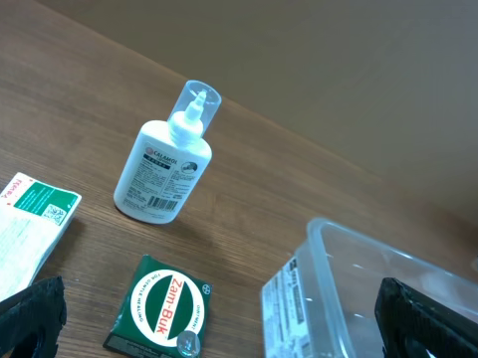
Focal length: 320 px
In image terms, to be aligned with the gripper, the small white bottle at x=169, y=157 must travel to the right.
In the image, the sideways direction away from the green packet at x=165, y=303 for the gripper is right.
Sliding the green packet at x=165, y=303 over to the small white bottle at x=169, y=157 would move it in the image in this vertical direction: up.
